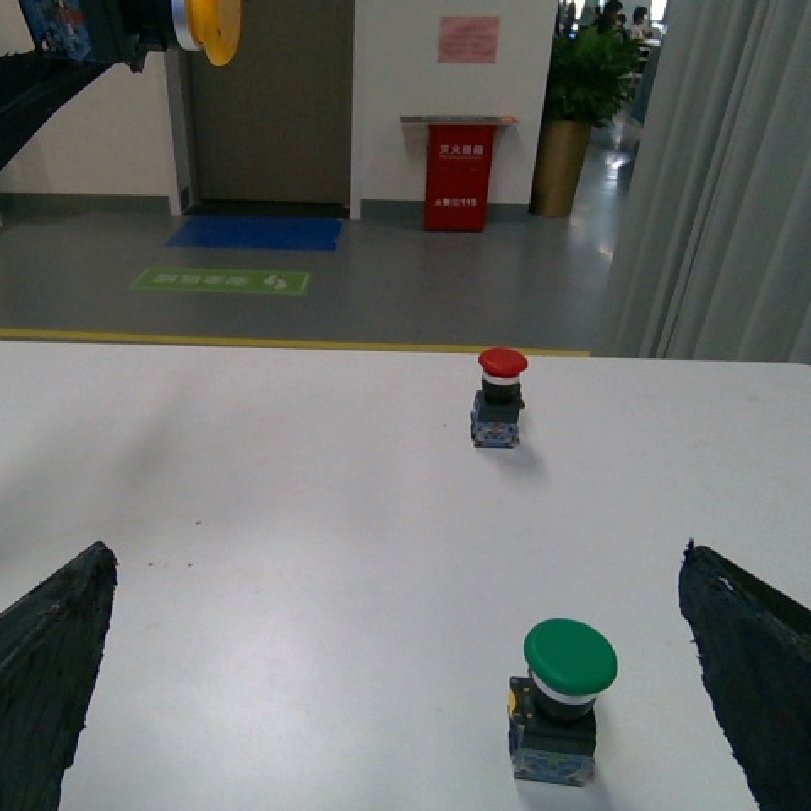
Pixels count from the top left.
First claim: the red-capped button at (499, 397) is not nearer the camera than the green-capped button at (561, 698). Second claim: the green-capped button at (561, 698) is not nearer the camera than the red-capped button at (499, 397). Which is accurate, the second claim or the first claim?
the first claim
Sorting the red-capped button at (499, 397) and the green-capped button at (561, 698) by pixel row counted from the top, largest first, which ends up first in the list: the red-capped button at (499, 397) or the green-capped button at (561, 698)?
the green-capped button
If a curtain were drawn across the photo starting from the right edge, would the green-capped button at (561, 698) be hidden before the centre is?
yes
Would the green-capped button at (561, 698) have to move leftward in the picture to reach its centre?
yes
